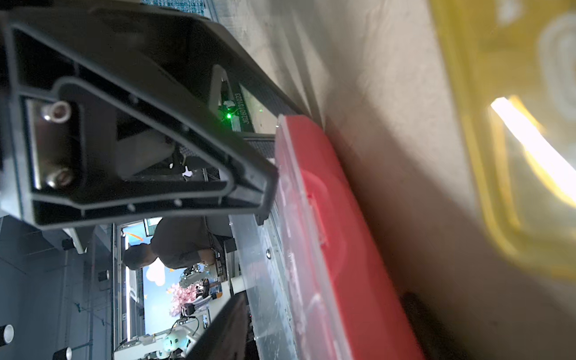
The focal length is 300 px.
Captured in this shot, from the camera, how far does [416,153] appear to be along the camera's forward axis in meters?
0.078

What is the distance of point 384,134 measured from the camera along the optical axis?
0.090 m

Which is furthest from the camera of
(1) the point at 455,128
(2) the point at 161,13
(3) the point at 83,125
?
(2) the point at 161,13

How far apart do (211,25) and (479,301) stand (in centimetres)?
14.8

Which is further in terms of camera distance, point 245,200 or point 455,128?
point 245,200

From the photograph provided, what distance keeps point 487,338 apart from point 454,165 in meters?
0.039

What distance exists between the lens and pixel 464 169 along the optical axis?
6.4 cm

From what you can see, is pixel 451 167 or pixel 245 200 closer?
pixel 451 167

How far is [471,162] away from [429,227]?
0.080 feet

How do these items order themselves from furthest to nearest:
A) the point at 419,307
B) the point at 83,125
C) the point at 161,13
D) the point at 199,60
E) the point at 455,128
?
the point at 199,60, the point at 161,13, the point at 83,125, the point at 419,307, the point at 455,128

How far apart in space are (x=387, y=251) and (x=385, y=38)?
0.066 m

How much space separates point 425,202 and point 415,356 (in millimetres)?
34

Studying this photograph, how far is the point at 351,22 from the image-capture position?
9.4cm

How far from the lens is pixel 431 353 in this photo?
0.236 feet

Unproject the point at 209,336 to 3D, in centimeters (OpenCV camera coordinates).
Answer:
(-1.9, 3.6, 8.3)

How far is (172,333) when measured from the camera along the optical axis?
0.930 m

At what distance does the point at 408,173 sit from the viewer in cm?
8.3

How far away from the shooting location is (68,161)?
0.116m

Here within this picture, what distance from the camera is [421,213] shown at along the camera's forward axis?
8.2cm

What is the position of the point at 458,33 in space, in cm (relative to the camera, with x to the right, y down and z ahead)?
(3.6, -2.9, 5.7)

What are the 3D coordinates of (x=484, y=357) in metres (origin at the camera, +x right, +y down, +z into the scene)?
(0.048, 0.040, 0.072)

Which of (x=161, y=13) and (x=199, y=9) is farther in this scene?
(x=199, y=9)

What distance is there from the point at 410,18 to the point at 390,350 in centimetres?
7.1
